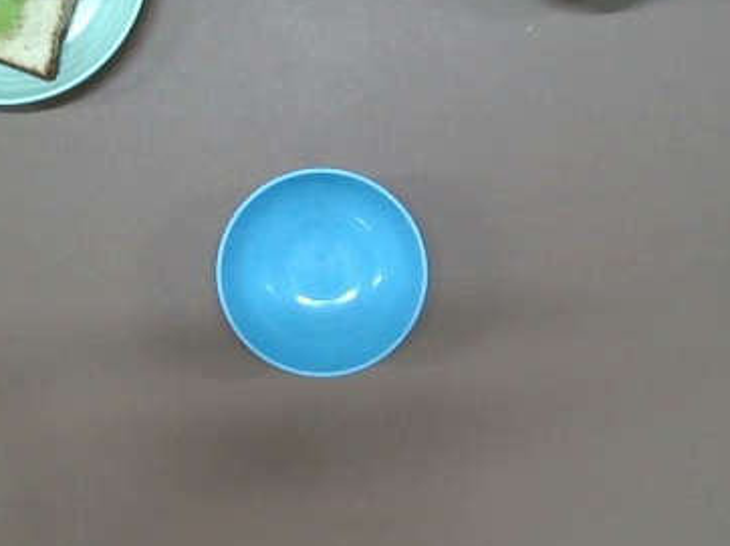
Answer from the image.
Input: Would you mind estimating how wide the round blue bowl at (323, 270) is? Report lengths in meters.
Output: 0.14m
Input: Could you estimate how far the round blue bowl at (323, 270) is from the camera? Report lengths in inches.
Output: 21in
